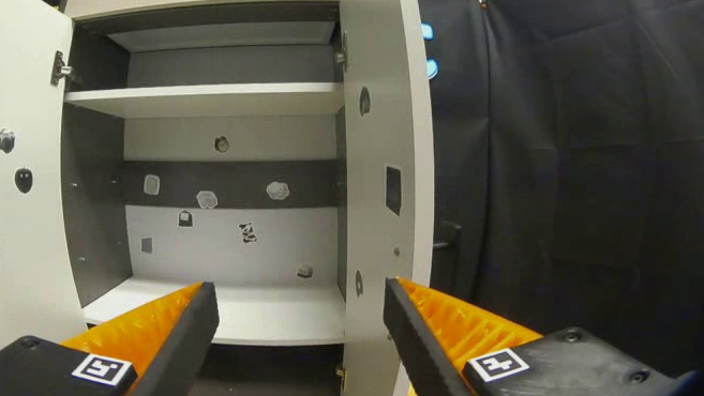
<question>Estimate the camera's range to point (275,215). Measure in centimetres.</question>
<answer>About 69 cm.</answer>
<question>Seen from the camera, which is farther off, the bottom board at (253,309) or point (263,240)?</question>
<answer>Point (263,240).</answer>
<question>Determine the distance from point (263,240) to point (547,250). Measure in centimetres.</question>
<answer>About 72 cm.</answer>
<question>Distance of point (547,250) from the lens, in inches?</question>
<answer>About 28 in.</answer>
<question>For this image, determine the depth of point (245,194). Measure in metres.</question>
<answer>About 0.66 m.</answer>
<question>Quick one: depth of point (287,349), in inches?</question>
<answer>About 24 in.</answer>
